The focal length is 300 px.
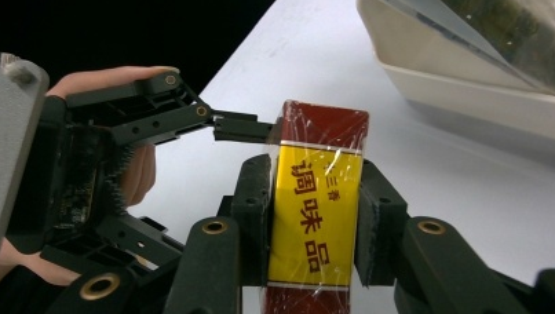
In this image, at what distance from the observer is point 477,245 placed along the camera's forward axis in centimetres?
16.9

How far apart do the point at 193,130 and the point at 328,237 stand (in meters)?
0.107

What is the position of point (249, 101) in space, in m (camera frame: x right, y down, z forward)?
(-0.038, -0.076, 0.410)

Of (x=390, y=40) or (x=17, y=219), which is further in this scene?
(x=390, y=40)

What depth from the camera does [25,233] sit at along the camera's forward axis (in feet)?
0.422

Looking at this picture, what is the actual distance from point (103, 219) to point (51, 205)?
0.022 meters

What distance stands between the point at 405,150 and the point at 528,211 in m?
0.084

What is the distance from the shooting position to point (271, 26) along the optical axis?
49.2 cm

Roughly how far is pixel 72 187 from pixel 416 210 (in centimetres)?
20.1

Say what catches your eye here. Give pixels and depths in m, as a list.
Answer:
- box [316,216]: 0.084 m

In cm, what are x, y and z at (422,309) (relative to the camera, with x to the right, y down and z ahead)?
(3.1, 3.2, 6.2)

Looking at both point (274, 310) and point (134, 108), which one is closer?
point (274, 310)

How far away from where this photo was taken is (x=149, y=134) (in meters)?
0.149

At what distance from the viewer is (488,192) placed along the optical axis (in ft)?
0.589

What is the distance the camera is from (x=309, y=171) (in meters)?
0.085

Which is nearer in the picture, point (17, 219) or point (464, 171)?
point (17, 219)

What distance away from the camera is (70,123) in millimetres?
144

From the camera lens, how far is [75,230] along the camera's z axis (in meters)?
0.138
